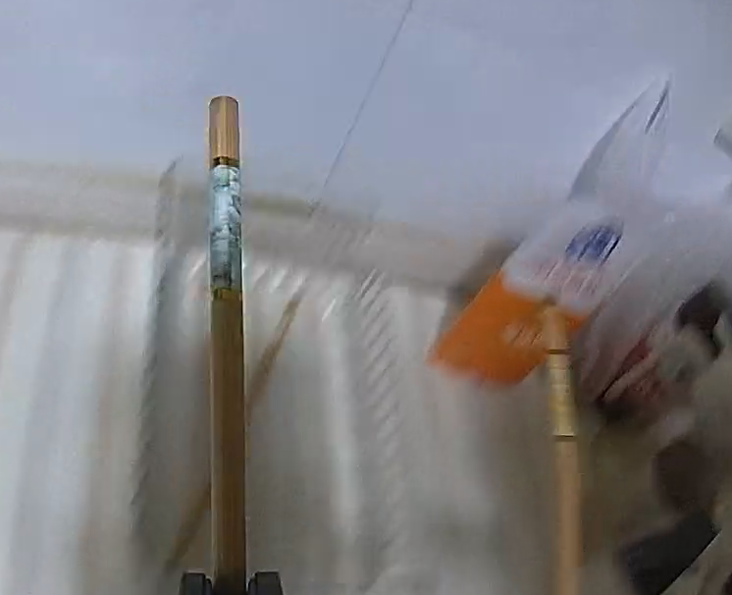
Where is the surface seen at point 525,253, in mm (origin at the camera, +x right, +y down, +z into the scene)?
(114, -34, 422)

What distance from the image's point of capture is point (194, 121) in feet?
1.298

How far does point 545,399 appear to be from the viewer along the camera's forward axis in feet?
1.788

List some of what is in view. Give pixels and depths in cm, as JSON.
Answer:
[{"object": "chopstick", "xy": [226, 376], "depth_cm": 12.6}]

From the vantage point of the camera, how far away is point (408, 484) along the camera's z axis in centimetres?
43.0

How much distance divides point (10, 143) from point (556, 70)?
385 millimetres

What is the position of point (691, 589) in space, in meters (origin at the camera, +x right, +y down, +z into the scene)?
(0.330, 0.248, 0.475)

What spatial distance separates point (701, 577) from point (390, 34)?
1.724 feet

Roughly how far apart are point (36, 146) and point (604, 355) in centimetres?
47.5

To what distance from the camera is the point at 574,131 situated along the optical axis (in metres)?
0.431

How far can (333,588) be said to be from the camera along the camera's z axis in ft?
1.175

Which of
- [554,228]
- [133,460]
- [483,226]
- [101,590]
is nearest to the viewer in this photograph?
[101,590]

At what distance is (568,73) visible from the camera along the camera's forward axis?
39.1cm

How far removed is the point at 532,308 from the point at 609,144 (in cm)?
14.1

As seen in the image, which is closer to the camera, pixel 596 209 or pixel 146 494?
pixel 146 494

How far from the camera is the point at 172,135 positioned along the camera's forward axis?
1.310 ft

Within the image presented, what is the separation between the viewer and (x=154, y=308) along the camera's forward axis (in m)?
0.414

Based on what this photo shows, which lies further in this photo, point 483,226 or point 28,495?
point 483,226
